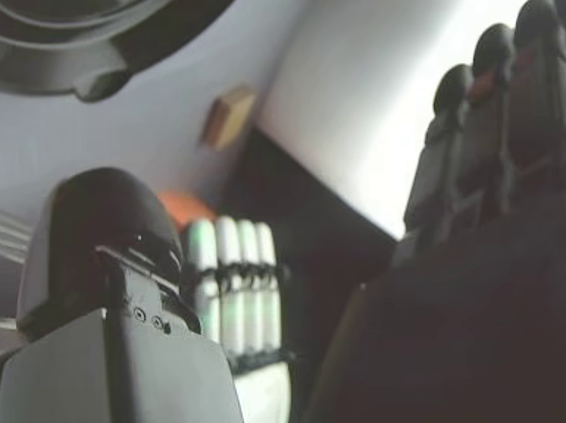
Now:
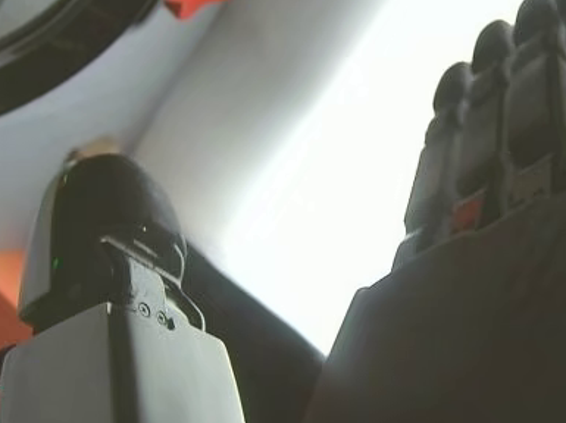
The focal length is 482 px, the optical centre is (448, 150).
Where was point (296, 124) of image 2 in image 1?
[418, 60]
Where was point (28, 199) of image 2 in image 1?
[181, 147]
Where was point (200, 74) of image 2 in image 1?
[322, 15]
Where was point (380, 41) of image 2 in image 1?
out of view
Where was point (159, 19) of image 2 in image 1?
out of view
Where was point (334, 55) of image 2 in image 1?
out of view
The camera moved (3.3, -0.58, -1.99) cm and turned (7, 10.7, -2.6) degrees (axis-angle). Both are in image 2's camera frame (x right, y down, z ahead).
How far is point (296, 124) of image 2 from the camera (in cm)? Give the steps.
Same point in image 1: (418, 60)
Lens distortion: small
With the camera's turn undone = (418, 60) rotated by (-7, -10.7, 2.6) degrees = (330, 115)
Shift in x = 330 - 296 = 34 px
Pixels from centre = 330 - 448 = -118 px
Depth = (focal length * move right - pixels from centre * move ahead) / shift = (482 * 3.3 - (-118) * (-1.99)) / 34 = (1590.6 - 234.82) / 34 = 1355.78 / 34 = 39.9 cm
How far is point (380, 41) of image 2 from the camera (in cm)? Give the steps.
Same point in image 1: out of view, so can't triangulate
Depth by eye ≈ 36.9 cm
